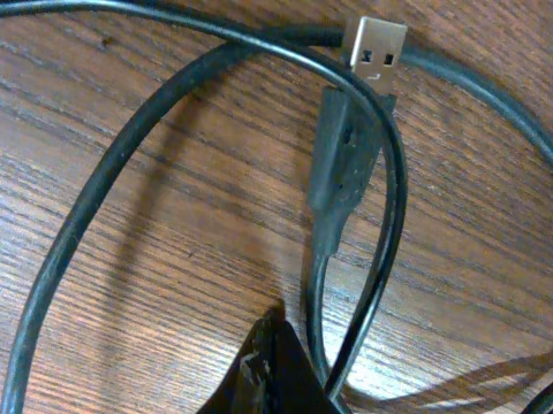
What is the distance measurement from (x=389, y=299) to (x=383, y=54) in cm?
6.1

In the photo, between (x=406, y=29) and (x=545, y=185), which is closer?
(x=406, y=29)

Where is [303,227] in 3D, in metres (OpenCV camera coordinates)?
(0.006, 0.005, 0.090)

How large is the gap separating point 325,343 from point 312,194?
42 millimetres

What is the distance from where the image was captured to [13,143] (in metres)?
0.077

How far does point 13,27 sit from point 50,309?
2.42 inches

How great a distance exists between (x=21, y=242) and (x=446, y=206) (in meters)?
0.100

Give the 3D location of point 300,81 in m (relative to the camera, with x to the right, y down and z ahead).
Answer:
(0.005, -0.027, 0.080)

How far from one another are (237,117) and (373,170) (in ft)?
0.111

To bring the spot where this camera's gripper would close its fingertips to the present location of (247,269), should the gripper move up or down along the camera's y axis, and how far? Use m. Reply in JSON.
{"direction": "up", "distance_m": 0.019}

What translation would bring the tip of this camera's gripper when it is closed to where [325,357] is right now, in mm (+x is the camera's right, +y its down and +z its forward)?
(13, 6, 5)

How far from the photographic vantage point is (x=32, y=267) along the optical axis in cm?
8.5

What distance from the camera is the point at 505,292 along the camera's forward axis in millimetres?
103

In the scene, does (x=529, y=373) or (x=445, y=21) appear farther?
(x=529, y=373)

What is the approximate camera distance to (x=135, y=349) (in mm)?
94

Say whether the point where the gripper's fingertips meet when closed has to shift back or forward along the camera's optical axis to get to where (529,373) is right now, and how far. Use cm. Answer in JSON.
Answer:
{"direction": "forward", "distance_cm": 1.8}

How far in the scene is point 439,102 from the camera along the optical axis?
0.085 meters

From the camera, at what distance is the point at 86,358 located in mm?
93

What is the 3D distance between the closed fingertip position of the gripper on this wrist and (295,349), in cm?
2.0

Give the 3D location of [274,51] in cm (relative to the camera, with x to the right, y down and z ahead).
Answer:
(0.0, -3.1, 7.5)

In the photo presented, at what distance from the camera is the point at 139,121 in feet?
0.253

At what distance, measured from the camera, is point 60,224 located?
83mm

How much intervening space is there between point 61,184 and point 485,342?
119 millimetres

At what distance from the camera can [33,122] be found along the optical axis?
77mm
